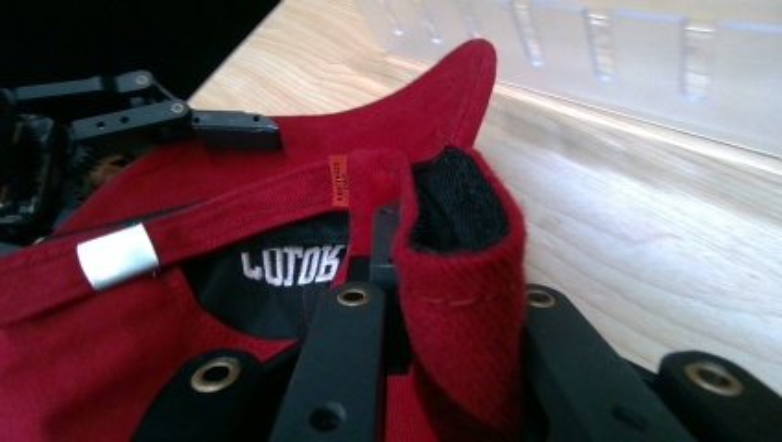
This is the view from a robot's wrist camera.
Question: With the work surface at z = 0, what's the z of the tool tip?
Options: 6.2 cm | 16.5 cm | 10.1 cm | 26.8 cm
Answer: 10.1 cm

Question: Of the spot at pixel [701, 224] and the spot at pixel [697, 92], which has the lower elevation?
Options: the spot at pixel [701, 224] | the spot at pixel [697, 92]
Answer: the spot at pixel [701, 224]

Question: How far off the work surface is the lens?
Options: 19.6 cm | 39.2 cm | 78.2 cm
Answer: 19.6 cm

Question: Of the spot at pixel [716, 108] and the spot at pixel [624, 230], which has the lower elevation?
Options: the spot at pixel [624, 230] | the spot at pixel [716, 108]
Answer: the spot at pixel [624, 230]

